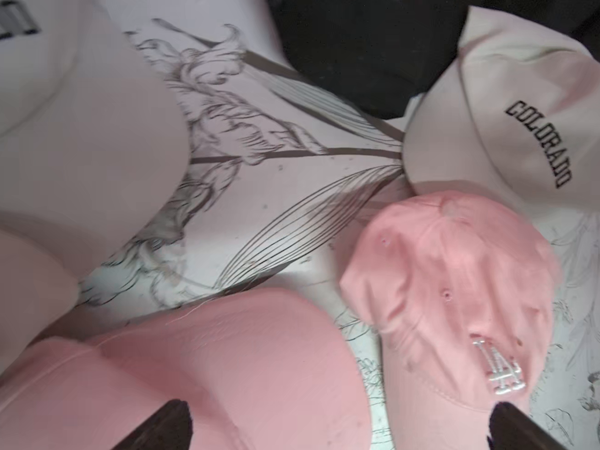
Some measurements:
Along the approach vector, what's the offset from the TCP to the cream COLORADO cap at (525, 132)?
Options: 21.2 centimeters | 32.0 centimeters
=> 21.2 centimeters
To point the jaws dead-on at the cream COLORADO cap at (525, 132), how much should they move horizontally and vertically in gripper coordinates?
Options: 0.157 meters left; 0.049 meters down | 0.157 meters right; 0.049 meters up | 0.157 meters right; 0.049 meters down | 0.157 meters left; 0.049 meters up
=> 0.157 meters right; 0.049 meters up
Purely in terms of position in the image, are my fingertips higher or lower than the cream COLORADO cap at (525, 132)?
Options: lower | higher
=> lower
